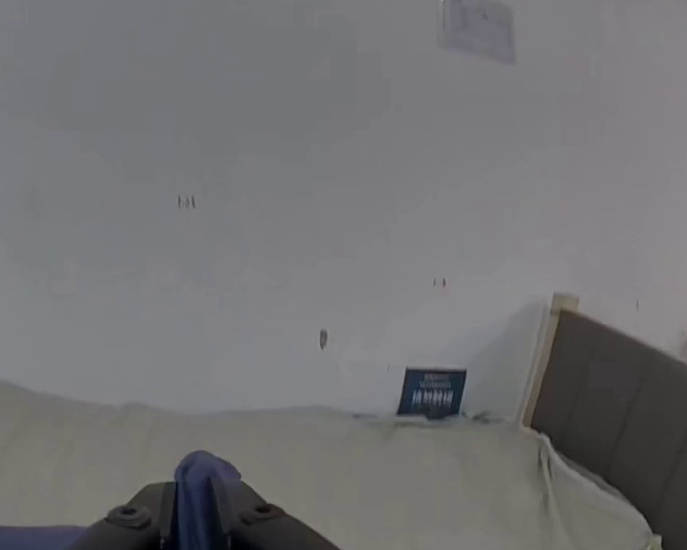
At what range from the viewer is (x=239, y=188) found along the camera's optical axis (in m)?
0.965

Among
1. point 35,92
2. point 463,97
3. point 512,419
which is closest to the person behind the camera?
point 35,92

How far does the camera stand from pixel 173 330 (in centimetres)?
97.8

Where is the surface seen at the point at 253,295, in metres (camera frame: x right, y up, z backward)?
(-0.199, -0.047, -1.011)

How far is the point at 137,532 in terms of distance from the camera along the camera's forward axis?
0.237ft

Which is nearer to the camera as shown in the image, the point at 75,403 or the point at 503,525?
the point at 503,525

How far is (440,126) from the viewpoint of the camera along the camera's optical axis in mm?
1056

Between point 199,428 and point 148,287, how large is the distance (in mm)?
333

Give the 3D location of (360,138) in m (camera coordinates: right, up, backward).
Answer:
(0.048, 0.304, -1.014)

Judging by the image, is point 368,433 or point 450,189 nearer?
point 368,433

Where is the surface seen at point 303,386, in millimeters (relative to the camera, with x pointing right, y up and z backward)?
(-89, -264, -1076)

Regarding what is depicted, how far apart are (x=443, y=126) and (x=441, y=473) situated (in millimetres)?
751

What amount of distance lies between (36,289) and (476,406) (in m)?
1.163

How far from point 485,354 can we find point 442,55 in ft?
2.443

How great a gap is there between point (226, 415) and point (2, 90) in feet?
3.036

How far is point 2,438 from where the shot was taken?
0.641m

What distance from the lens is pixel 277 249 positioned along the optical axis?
1008 millimetres

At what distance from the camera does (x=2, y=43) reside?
0.761m

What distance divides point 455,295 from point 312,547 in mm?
1097

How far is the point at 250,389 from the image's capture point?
3.427ft

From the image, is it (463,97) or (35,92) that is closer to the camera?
(35,92)

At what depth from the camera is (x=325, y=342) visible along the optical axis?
1.071 metres

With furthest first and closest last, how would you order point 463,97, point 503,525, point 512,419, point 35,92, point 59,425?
1. point 512,419
2. point 463,97
3. point 35,92
4. point 59,425
5. point 503,525
